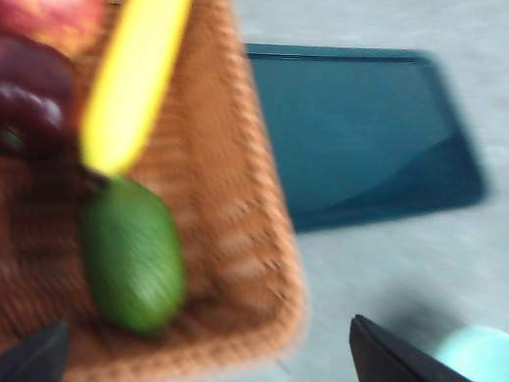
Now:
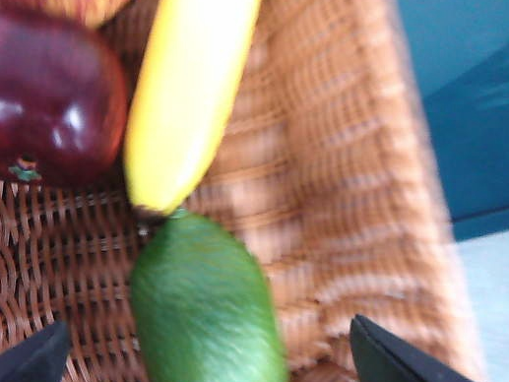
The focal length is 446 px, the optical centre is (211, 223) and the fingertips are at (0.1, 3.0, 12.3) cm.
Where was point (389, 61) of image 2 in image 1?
[247, 101]
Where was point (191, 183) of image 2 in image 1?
[126, 160]
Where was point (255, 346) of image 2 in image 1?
[166, 260]
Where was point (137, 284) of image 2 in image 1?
[85, 218]
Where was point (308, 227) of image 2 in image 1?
[201, 209]
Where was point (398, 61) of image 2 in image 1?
[253, 104]
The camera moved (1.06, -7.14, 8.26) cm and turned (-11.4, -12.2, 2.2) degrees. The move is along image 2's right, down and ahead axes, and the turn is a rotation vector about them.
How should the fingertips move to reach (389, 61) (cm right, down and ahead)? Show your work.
In image 1: (247, 101)
Lens distortion: small
Corrected for the turn = (247, 101) rotated by (11.4, 12.2, -2.2) degrees = (346, -13)
Shift in y = -13 - 61 = -74 px
Pixels from centre = -13 - 223 = -236 px
Depth = (focal length * move down - pixels from centre * move ahead) / shift = (446 * (-7.14) - (-236) * 8.26) / (-74) = (-3184.44 - (-1949.36)) / (-74) = -1235.08 / (-74) = 16.7 cm
Right of the camera = (x - centre x) * depth / focal length = (389 - 211) * 16.7 / 446 = 6.7 cm
Down from the camera = (y - centre y) * depth / focal length = (61 - 223) * 16.7 / 446 = -6.1 cm
From the fingertips = (right, down, depth) - fingertips = (6.7, -6.1, 16.7) - (0.1, 3.0, 12.3) = (6.6, -9.1, 4.4) cm
Between the fingers? no
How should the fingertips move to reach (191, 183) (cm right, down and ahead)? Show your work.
In image 1: (126, 160)
Lens distortion: small
Corrected for the turn = (126, 160) rotated by (11.4, 12.2, -2.2) degrees = (216, 69)
Shift in y = 69 - 183 = -114 px
Pixels from centre = 69 - 223 = -154 px
Depth = (focal length * move down - pixels from centre * move ahead) / shift = (446 * (-7.14) - (-154) * 8.26) / (-114) = (-3184.44 - (-1272.04)) / (-114) = -1912.4 / (-114) = 16.8 cm
Right of the camera = (x - centre x) * depth / focal length = (191 - 211) * 16.8 / 446 = -0.8 cm
Down from the camera = (y - centre y) * depth / focal length = (183 - 223) * 16.8 / 446 = -1.5 cm
From the fingertips = (right, down, depth) - fingertips = (-0.8, -1.5, 16.8) - (0.1, 3.0, 12.3) = (-0.9, -4.5, 4.5) cm
Between the fingers? no
